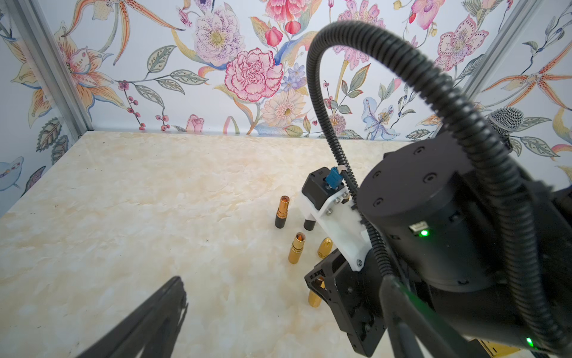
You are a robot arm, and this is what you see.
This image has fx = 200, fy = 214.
How far does the TCP still need to travel forward to reach the level of the gold bullet-shaped lipstick near <296, 248>? I need it in inches. Reply in plain English.

Approximately 6.5 inches.

Q: lateral offset of the gold bullet-shaped lipstick near <296, 248> from the end effector's fingertips. I need it in inches. Reply in plain English.

That's 0.8 inches right.

